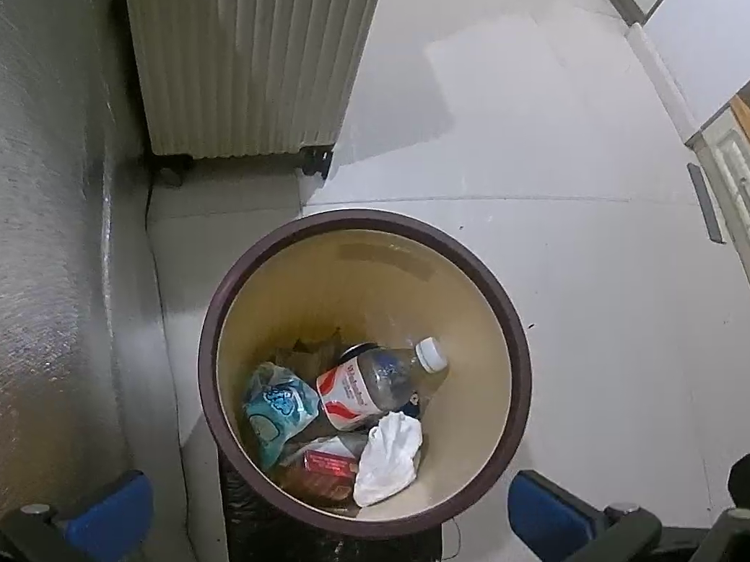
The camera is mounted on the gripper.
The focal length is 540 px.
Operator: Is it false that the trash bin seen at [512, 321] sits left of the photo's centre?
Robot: Yes
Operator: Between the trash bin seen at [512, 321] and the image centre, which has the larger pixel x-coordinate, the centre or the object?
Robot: The object
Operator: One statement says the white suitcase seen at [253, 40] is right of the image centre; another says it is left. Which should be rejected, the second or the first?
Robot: The first
